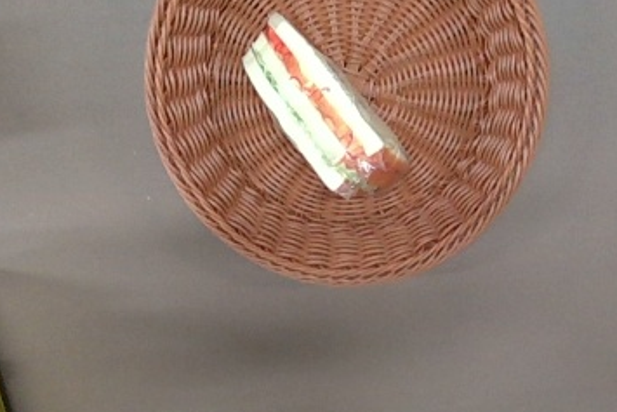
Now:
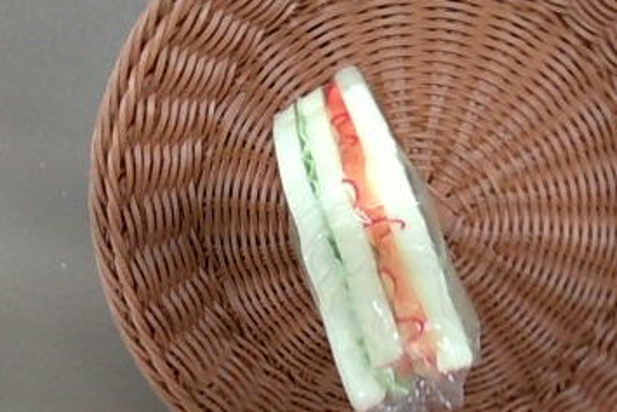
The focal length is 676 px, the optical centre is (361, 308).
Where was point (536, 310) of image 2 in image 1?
[438, 123]
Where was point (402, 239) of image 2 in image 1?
[329, 96]
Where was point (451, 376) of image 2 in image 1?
[375, 157]
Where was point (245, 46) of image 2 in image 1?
[212, 22]
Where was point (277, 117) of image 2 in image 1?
[243, 58]
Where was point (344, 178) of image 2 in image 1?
[290, 76]
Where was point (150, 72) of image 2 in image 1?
[165, 56]
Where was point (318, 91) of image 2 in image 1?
[262, 34]
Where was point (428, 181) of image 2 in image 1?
[344, 66]
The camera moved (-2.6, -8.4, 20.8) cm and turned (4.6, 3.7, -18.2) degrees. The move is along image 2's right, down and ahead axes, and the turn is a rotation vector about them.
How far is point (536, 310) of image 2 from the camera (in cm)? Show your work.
Match in image 1: (438, 123)
Lens distortion: small
With the camera's turn undone = (438, 123) rotated by (-4.6, -3.7, 18.2) degrees = (438, 206)
Parallax in y = 206 − 310 = -104 px
Pixels from centre = 206 − 308 = -102 px
Depth = (focal length × move down − pixels from centre × move ahead) / parallax = (676 × (-8.4) − (-102) × 20.8) / (-104) = (-5678.4 − (-2121.6)) / (-104) = -3556.8 / (-104) = 34.2 cm
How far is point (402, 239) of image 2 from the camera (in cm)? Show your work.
Match in image 1: (329, 96)
Lens distortion: small
With the camera's turn undone = (329, 96) rotated by (-4.6, -3.7, 18.2) degrees = (345, 147)
Parallax in y = 147 − 239 = -92 px
Pixels from centre = 147 − 308 = -161 px
Depth = (focal length × move down − pixels from centre × move ahead) / parallax = (676 × (-8.4) − (-161) × 20.8) / (-92) = (-5678.4 − (-3348.8)) / (-92) = -2329.6 / (-92) = 25.3 cm
